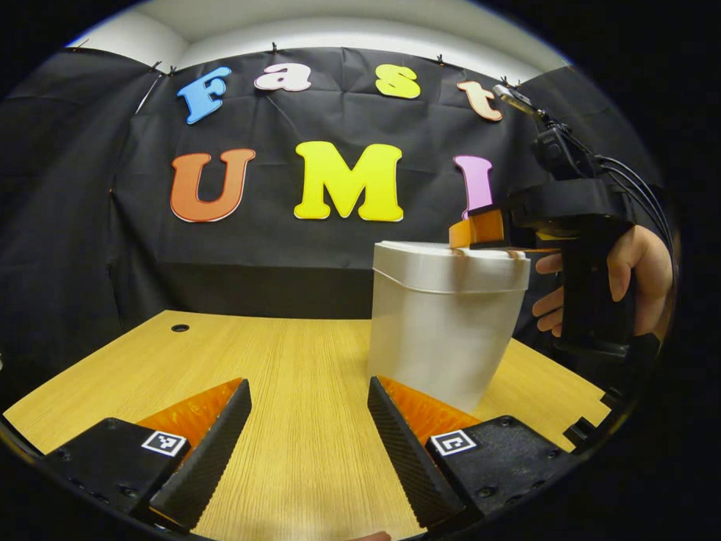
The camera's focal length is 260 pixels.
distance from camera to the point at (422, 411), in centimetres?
The point at (422, 411) is at a depth of 10.3 cm.
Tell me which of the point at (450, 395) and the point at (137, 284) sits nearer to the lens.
Between the point at (450, 395) and the point at (137, 284), the one that comes first in depth is the point at (450, 395).
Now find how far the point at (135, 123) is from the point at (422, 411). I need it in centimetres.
In the real scene, the point at (422, 411) and the point at (135, 123) are separated by 114.2 cm, point to point.
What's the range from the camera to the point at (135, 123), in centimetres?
From the lens, the point at (135, 123) is about 47.0 cm away.
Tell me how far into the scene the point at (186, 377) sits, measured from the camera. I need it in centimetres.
The camera is separated from the point at (186, 377) by 32.4 cm.
